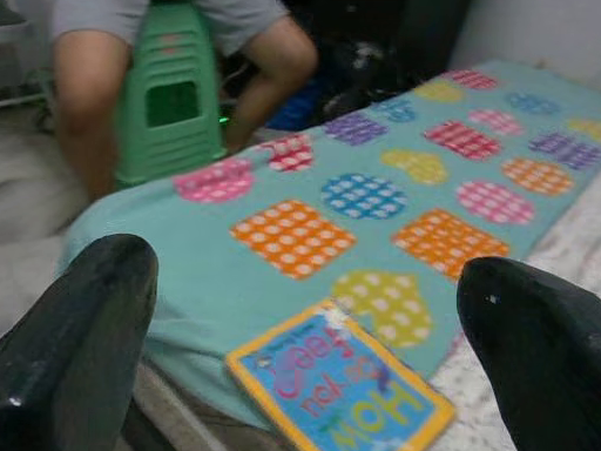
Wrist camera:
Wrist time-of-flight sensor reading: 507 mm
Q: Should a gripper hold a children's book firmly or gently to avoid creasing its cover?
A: Gently
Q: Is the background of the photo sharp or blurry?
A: Blurry
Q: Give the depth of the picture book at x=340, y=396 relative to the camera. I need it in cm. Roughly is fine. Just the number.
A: 47
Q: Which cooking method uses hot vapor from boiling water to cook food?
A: Steaming
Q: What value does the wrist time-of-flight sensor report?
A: 507 mm
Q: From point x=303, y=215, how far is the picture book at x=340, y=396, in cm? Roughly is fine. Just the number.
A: 30
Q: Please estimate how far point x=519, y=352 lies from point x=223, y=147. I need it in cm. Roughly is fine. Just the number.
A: 129
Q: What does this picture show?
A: A colorful children's book lies on a light blue cloth with bright patterned shapes, between two dark gripper fingers, while a person sits near a green plastic stool in the background.
